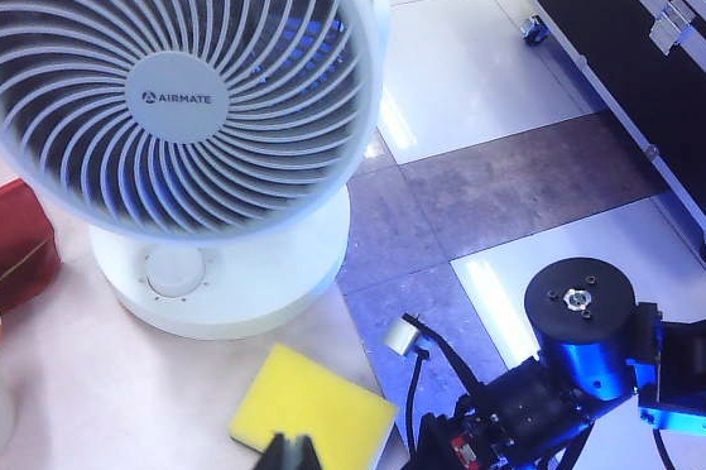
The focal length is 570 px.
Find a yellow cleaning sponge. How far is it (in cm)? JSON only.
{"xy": [313, 421], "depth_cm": 39.3}
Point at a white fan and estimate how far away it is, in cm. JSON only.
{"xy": [173, 100], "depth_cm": 26.4}
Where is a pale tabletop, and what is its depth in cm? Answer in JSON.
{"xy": [97, 417], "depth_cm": 41.2}
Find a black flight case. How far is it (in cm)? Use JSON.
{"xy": [653, 49], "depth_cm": 140.2}
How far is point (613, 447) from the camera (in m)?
1.19
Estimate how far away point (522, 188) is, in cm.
152.0
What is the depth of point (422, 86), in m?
1.70
